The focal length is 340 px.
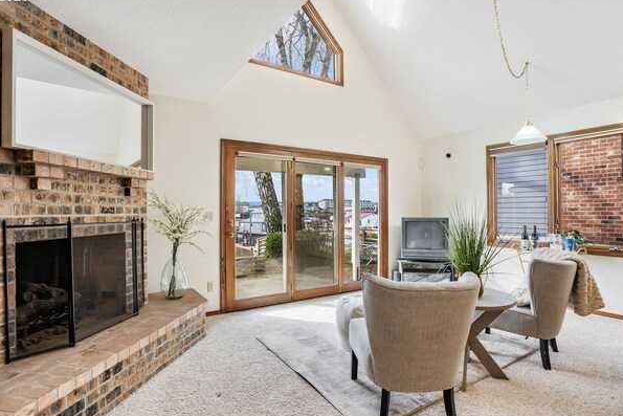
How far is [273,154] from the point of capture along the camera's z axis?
4.31 metres

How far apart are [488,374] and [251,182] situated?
3.10m

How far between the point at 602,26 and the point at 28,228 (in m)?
4.91

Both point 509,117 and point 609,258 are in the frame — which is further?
point 509,117

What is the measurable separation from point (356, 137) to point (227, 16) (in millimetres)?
3007

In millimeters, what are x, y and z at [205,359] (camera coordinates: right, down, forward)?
(-828, 1190, 2692)

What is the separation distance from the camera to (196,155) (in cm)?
384

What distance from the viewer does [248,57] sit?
2899mm

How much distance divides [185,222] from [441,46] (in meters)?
3.72

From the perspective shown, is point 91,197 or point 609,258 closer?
point 91,197

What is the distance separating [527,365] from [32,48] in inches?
154

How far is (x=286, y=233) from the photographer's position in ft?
14.6

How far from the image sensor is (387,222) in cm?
538

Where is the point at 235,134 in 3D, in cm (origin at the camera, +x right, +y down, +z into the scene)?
(-90, -86, 408)

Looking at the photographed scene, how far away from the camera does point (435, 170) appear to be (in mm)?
5692

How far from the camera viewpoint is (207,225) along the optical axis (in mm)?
3892

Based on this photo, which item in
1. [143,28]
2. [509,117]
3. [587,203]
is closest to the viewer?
[143,28]

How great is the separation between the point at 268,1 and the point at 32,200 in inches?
73.7

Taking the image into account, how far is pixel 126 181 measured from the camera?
2.87 m

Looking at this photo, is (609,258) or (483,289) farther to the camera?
(609,258)

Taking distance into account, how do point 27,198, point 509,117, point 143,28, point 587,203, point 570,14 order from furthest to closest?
point 509,117, point 587,203, point 570,14, point 143,28, point 27,198

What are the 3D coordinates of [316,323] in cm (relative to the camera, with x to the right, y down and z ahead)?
(6, 121, 359)

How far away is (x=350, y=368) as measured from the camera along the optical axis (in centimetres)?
248
